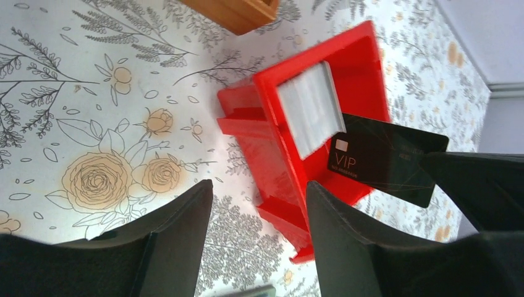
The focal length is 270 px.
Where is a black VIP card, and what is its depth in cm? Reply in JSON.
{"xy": [383, 158], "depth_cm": 19.8}
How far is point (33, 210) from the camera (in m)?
0.16
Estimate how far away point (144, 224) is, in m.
0.08
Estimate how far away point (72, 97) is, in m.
0.16
